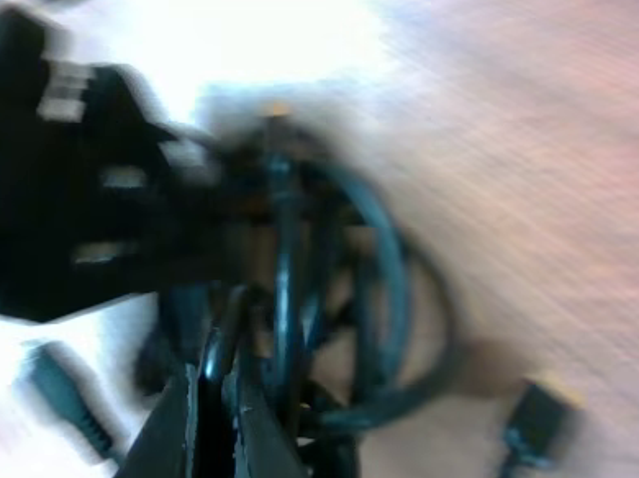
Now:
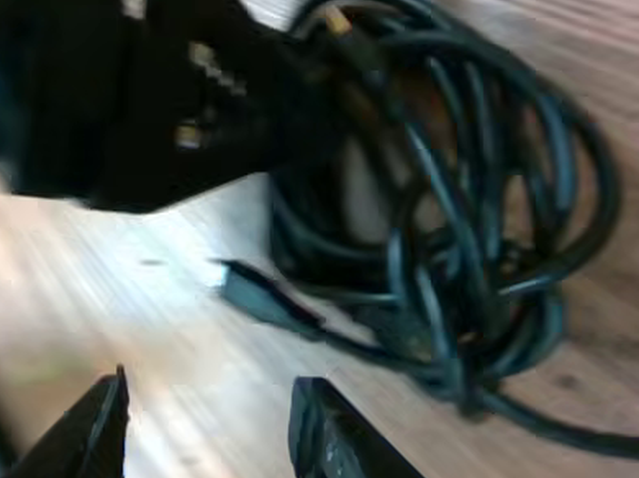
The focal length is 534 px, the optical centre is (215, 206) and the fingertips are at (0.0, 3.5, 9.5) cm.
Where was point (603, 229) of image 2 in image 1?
[428, 386]
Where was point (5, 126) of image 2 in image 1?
out of view
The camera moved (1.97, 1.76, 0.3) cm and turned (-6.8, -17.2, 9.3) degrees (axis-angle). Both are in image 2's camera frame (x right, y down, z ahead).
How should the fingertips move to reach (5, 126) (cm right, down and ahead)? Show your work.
Match in image 1: out of view, so can't triangulate
Depth by eye ≈ 13.0 cm
Right of the camera = (x - centre x) · depth / focal length = (5 - 215) · 13.0 / 534 = -5.1 cm
Down from the camera = (y - centre y) · depth / focal length = (126 - 206) · 13.0 / 534 = -1.9 cm
Offset = (right, down, depth) - fingertips = (-5.1, -1.9, 13.0) - (0.0, 3.5, 9.5) = (-5.1, -5.4, 3.5) cm
Between the fingers? no
